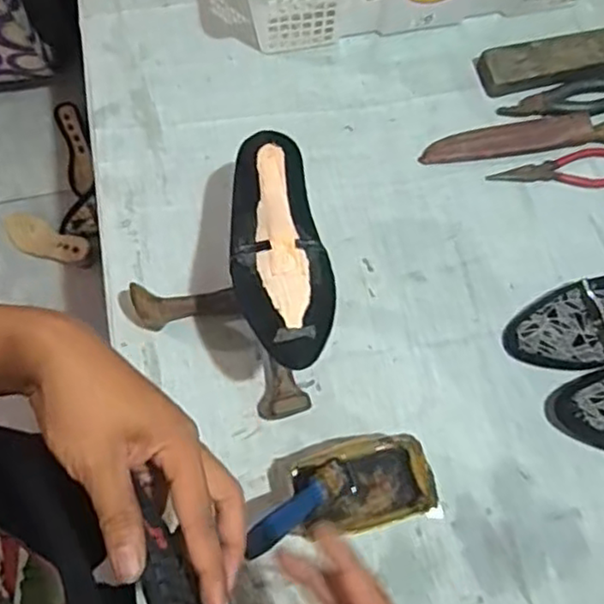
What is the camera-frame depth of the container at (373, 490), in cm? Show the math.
Edges: (293, 491), (425, 456)
Real span across the view ≈ 12.5 cm
Span in the image = √((425 - 293)² + (491 - 456)²) = 137 px
Focal length ≈ 660 px
Depth = focal length × real span / span in the image = 660 × 12.5 / 137 = 60.2 cm
